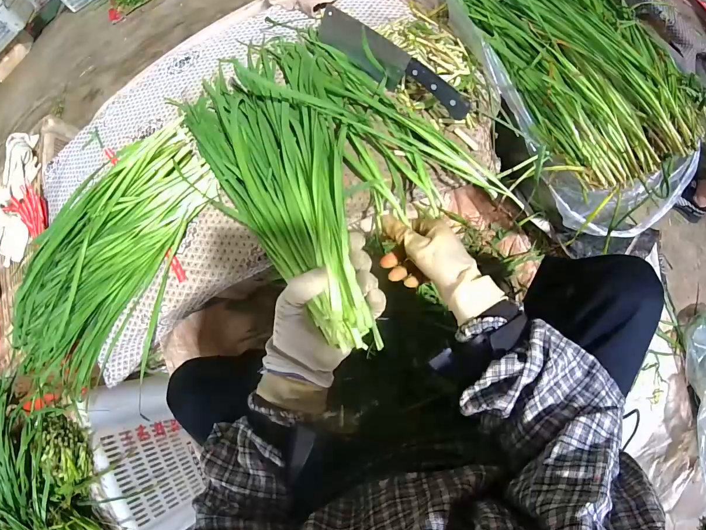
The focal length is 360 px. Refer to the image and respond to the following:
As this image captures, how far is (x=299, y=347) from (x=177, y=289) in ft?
0.655

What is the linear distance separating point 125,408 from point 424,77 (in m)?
0.734

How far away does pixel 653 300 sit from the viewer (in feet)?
0.980

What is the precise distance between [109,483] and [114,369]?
204 millimetres

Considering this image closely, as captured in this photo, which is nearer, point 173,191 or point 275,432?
point 275,432

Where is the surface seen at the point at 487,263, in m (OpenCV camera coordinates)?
(0.282, -0.008, 0.716)

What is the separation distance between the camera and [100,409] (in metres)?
0.484

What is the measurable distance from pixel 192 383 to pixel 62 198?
462 mm

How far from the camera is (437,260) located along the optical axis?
0.353 meters

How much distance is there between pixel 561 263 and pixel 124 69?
64.69 inches

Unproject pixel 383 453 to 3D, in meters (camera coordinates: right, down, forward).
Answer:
(0.038, 0.222, 0.385)

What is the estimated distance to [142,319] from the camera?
42.4 cm

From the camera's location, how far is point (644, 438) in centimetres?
61.2

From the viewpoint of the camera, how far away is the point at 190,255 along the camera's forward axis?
42.9 cm

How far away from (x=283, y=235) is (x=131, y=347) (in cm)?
31.1

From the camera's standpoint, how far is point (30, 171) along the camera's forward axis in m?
0.514

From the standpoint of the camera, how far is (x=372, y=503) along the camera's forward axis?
0.264m

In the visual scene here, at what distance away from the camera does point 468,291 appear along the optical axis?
1.096ft

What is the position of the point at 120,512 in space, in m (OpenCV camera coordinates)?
(-0.382, 0.397, 0.390)
